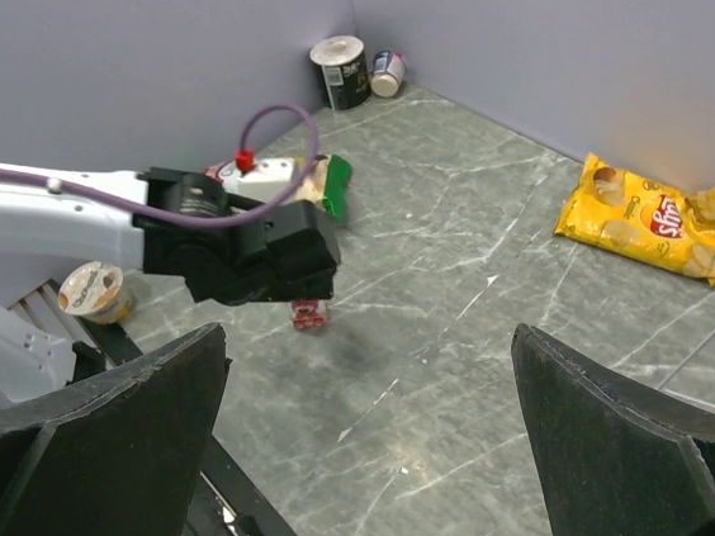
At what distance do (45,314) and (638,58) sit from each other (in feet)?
3.12

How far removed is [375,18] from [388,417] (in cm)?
75.8

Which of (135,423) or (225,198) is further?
(225,198)

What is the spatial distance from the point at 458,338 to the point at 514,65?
0.47 meters

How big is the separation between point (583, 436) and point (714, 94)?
2.347 feet

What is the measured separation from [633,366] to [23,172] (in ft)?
2.19

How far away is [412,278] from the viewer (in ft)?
2.42

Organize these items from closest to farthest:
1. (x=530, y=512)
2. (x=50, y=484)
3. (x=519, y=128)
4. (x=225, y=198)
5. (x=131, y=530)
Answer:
(x=50, y=484), (x=131, y=530), (x=225, y=198), (x=530, y=512), (x=519, y=128)

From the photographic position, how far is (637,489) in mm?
73

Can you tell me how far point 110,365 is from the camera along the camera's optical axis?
0.73 m

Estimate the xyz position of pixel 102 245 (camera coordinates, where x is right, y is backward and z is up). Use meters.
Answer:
(-0.191, -0.381, 0.017)

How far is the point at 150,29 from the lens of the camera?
2.425 feet

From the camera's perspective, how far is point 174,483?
11.5cm

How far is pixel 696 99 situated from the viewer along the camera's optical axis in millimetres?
634

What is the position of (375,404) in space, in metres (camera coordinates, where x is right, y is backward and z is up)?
(0.024, -0.635, -0.175)

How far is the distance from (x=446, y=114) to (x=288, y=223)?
620 mm

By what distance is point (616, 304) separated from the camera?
66.4 cm

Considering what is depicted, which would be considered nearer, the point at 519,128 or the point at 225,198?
the point at 225,198

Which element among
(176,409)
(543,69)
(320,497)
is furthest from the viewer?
(543,69)

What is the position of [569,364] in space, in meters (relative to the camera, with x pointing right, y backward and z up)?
(0.046, -0.105, -0.021)

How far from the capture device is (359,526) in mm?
555

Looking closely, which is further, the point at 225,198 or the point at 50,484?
the point at 225,198

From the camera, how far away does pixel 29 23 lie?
0.64m
